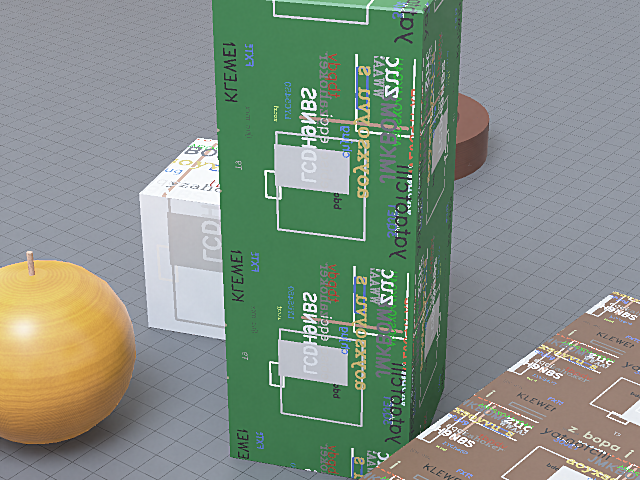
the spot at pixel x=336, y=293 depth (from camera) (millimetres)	505
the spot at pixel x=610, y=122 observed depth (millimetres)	884
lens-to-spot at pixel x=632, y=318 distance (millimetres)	541
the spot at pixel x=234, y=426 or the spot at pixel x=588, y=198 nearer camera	spot at pixel x=234, y=426
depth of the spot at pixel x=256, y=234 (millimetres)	504
